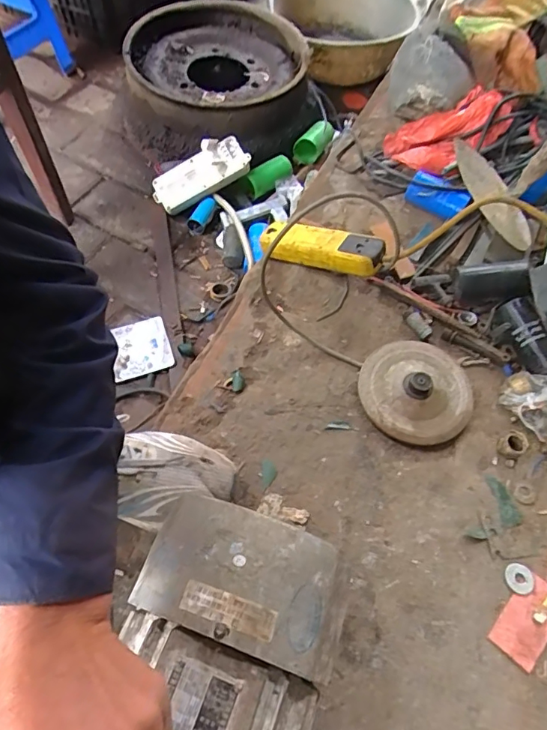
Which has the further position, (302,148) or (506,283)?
(302,148)

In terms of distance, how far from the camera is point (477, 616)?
507mm

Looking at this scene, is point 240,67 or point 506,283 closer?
point 506,283

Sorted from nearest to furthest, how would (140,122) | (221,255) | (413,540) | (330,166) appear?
(413,540)
(330,166)
(221,255)
(140,122)

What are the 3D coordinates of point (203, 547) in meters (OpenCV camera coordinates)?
(-0.053, 0.137, 0.361)

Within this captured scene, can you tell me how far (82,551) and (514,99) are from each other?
946 millimetres

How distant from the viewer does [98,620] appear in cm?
28.6

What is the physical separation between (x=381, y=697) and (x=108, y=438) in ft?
1.229

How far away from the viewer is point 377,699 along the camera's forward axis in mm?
464

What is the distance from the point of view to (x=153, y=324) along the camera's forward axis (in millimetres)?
883

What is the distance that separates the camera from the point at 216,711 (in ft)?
1.027

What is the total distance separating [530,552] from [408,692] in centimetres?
20.5

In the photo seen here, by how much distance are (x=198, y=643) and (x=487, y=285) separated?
59.7cm

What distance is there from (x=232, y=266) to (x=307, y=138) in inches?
14.85

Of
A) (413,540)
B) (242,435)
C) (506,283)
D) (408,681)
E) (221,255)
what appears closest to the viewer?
(408,681)

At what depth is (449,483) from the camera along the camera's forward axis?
1.898 ft

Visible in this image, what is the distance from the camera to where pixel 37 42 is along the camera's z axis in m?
1.300

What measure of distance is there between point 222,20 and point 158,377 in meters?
1.030

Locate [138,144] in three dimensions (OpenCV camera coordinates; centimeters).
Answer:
(-31.9, -52.4, 114.1)

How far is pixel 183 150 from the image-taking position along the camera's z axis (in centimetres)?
105.1

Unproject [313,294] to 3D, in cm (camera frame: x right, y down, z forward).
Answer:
(6.0, -10.6, 71.8)

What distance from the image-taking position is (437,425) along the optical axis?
0.599m

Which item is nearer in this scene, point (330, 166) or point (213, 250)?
point (330, 166)
